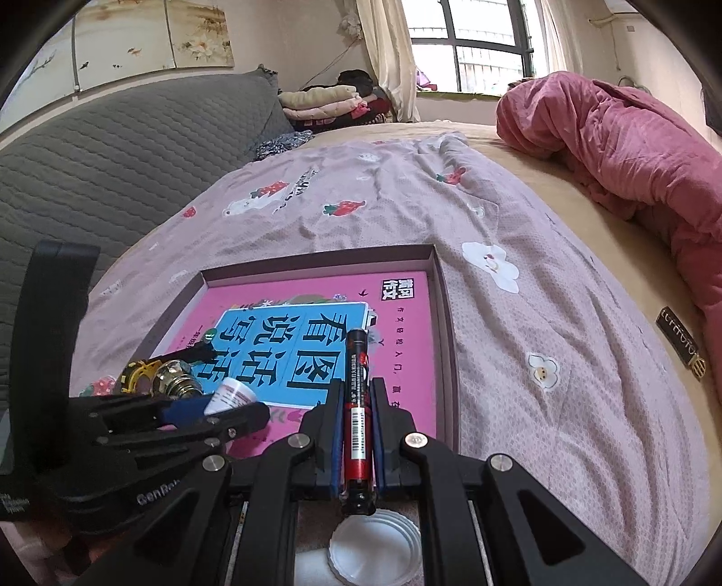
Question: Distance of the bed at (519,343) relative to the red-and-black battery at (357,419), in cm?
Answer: I'd say 16.3 cm.

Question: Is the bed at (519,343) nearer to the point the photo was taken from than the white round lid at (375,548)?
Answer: Nope

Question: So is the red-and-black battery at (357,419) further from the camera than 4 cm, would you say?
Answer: Yep

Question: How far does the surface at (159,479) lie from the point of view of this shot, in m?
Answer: It's roughly 0.067 m from the lens.

